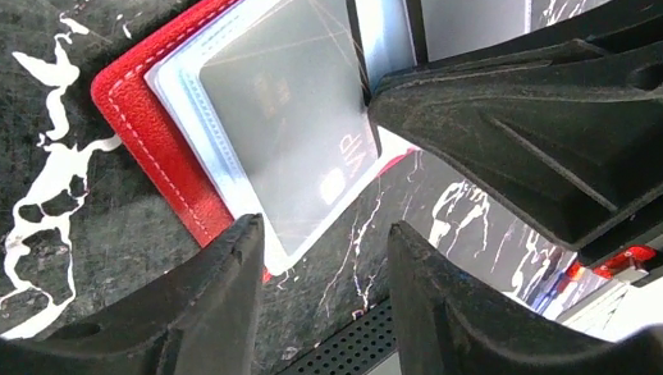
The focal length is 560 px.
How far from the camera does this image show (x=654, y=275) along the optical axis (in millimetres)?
167

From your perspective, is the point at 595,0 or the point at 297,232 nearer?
the point at 297,232

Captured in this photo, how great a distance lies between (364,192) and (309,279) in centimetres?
4.2

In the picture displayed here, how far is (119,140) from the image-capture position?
0.136 m

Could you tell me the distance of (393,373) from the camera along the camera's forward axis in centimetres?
27.2

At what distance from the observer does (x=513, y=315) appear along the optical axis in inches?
3.28

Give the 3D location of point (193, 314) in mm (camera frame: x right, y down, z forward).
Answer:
(-21, 19, 84)

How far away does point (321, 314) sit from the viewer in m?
0.249

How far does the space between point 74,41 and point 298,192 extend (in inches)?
3.26

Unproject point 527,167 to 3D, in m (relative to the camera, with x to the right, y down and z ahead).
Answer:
(0.062, -0.007, 0.173)

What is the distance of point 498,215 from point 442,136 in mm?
168

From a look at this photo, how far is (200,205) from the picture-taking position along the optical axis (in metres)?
0.157

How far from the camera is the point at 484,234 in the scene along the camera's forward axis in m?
0.330

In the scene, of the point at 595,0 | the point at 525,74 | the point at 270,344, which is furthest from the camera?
the point at 595,0

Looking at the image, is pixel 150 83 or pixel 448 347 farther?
pixel 150 83

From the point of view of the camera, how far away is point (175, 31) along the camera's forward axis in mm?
126

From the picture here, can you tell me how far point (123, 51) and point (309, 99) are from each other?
0.055 meters

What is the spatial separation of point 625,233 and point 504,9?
8.6cm

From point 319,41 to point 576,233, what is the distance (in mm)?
100

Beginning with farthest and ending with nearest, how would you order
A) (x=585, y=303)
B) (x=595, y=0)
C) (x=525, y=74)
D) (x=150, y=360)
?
(x=585, y=303), (x=595, y=0), (x=525, y=74), (x=150, y=360)

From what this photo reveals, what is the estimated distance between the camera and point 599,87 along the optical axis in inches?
5.50

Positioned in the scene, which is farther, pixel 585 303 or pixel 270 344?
pixel 585 303

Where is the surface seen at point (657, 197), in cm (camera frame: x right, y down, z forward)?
(9.1, 0.3, 15.3)
